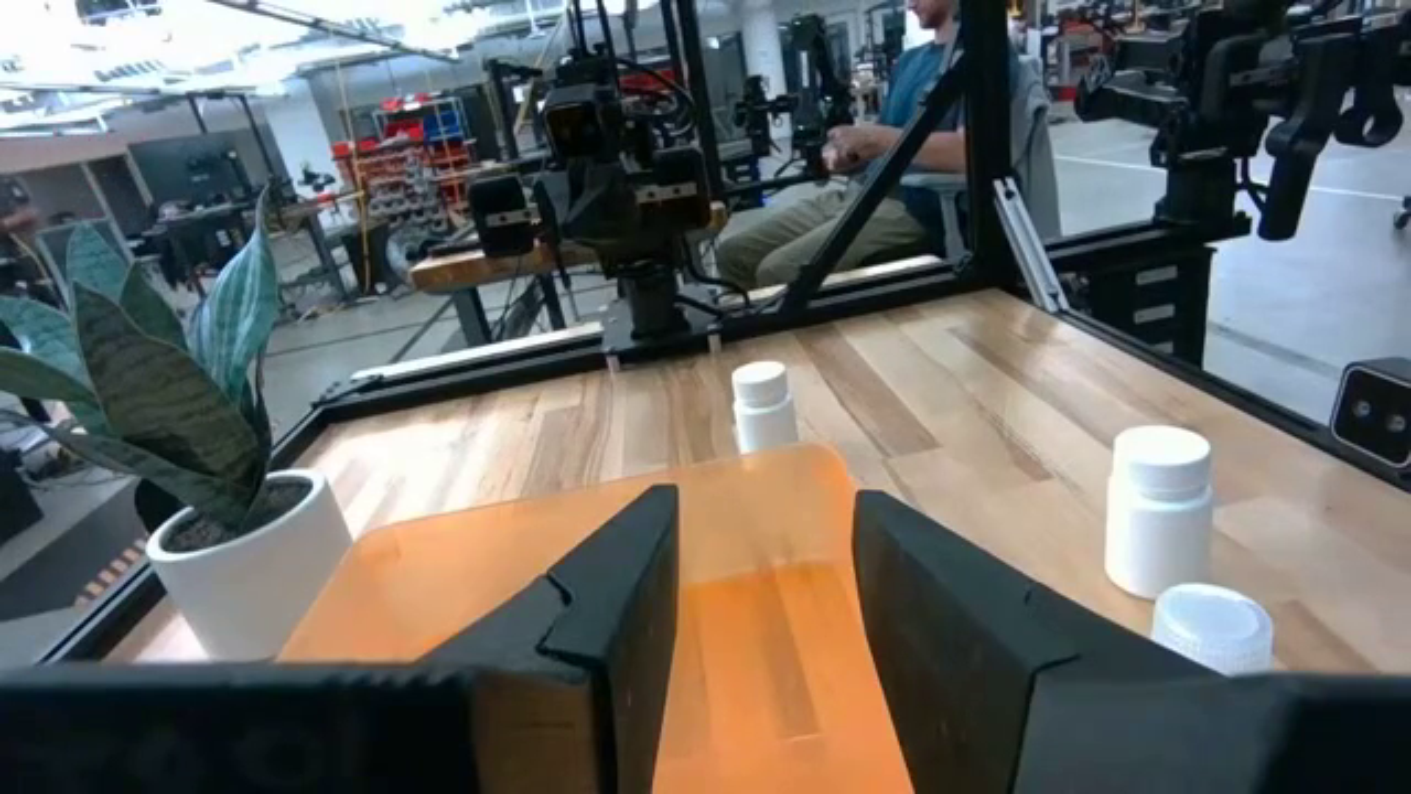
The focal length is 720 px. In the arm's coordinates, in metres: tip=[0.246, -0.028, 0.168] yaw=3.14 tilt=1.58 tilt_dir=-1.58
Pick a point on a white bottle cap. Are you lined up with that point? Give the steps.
White bottle cap: pixel (1213, 625)
Going straight down, the gripper lands: below the picture
Error right in the picture ≈ 0.142 m
Error up in the picture ≈ 0.108 m
Picture right, in the arm's axes = (cos(yaw), sin(yaw)) = (cos(3.14), sin(3.14)) = (-1.000, 0.002)
Picture up, in the arm's axes = (-sin(yaw), cos(yaw)) = (-0.002, -1.000)
Move = error right × picture right + error up × picture up = 0.142 × (-1.000, 0.002) + 0.108 × (-0.002, -1.000) = (-0.142, -0.108) m
New position = tip + move = (0.246, -0.028) + (-0.142, -0.108) = (0.104, -0.136) m
Length of the move = √((-0.142)² + (-0.108)²) = 0.178 m
Lined up (within 0.02 m)? 0.178 ≥ 0.02, so no
